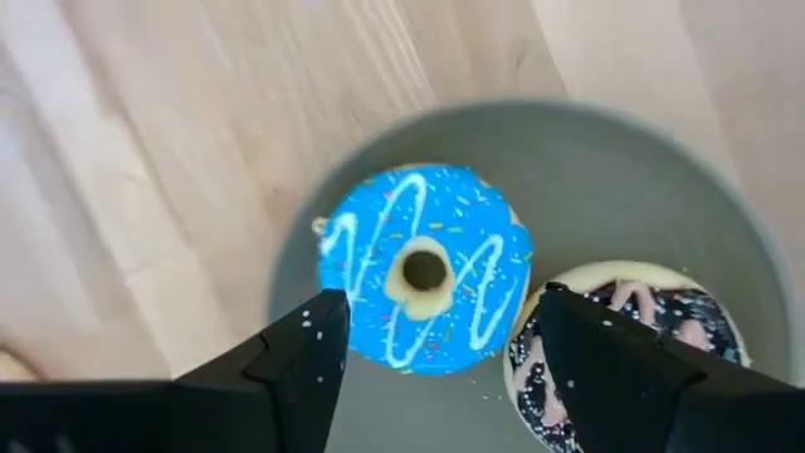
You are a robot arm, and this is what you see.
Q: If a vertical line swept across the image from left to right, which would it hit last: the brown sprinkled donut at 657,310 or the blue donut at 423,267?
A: the brown sprinkled donut
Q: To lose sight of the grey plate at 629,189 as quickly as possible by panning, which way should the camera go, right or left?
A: left
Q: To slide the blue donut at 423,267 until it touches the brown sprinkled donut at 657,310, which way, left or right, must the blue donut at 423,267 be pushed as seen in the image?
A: right
